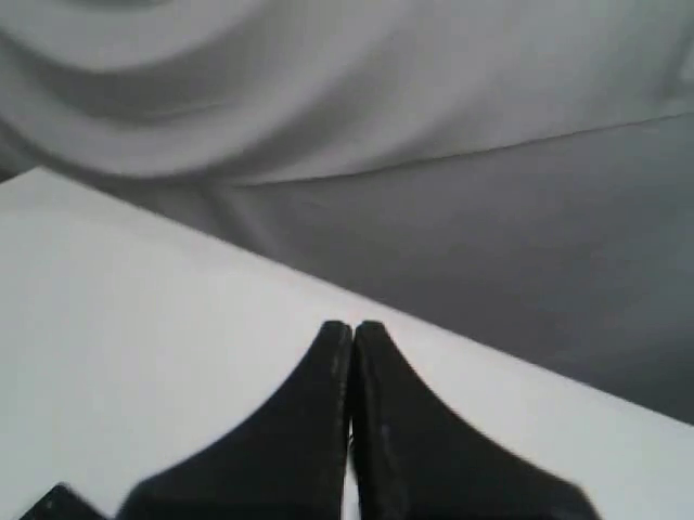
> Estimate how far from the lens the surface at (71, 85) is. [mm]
About 911 mm
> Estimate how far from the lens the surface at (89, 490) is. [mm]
About 518 mm
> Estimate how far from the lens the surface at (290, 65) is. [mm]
About 789 mm
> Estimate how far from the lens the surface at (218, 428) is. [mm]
About 575 mm
